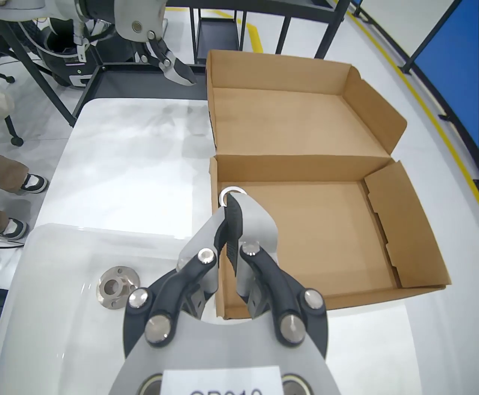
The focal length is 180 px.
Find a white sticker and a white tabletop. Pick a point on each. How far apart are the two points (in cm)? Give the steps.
White sticker: pixel (223, 382), depth ≈ 4.6 cm
White tabletop: pixel (123, 168), depth ≈ 32.5 cm
Gap in the image plane ≈ 22.6 cm
Depth gap = 32.5 - 4.6 = 27.9 cm
Total distance = √(gap in the image plane² + depth gap²) = √(22.6² + 27.9²) = 35.9 cm
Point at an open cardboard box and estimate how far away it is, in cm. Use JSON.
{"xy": [317, 231], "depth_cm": 30.1}
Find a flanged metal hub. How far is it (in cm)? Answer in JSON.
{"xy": [117, 286], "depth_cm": 23.9}
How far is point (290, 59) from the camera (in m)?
0.35
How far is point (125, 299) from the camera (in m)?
0.23
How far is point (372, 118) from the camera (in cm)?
32.1
